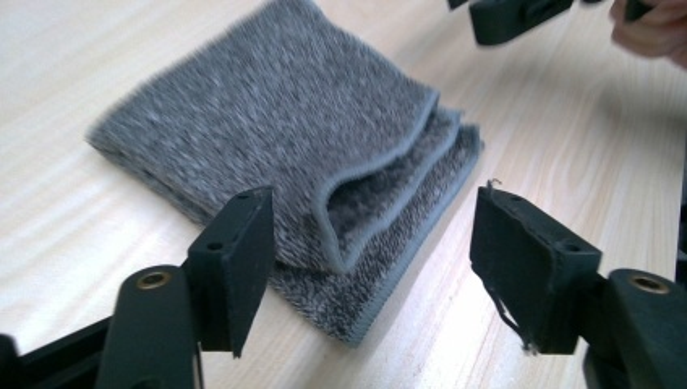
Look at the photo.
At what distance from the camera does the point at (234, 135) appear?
16.9 cm.
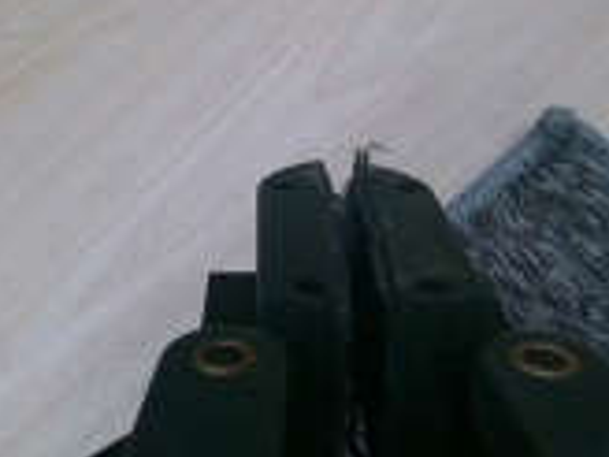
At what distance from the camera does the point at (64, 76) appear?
20.4 cm.
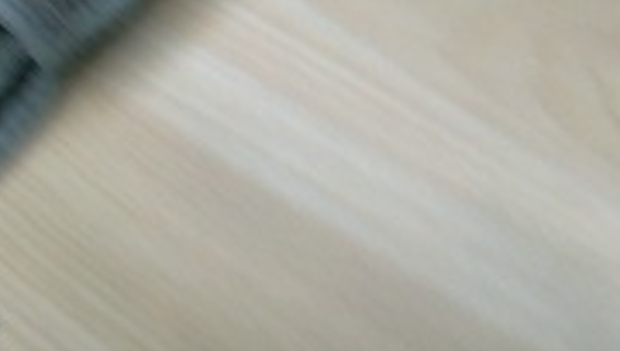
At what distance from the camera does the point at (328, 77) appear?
17.1 cm.
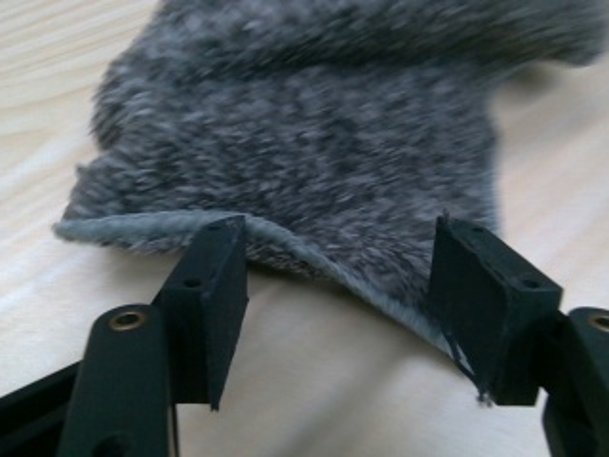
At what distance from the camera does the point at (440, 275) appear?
9.0 cm.
